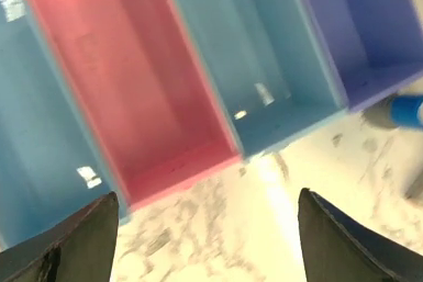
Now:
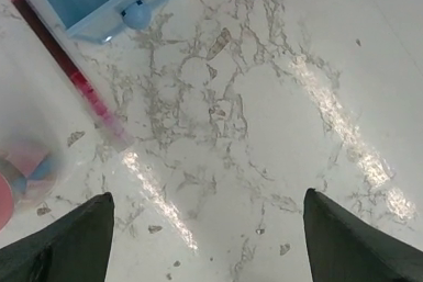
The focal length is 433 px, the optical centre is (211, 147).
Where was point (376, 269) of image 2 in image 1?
on the gripper
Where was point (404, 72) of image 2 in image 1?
hidden
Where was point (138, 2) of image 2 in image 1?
hidden
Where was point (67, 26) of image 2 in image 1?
hidden
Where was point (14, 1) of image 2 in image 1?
out of view
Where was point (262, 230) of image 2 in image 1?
out of view
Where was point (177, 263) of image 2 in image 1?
out of view
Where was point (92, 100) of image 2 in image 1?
out of view
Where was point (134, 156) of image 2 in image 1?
out of view
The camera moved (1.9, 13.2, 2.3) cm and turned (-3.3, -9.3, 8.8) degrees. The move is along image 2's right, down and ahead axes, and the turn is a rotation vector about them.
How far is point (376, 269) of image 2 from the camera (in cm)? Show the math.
Match in image 1: it moves with the camera, so can't triangulate
Depth by eye: about 8.3 cm
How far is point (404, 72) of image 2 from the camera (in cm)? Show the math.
Match in image 1: hidden, so can't triangulate
Depth by eye: about 33.0 cm
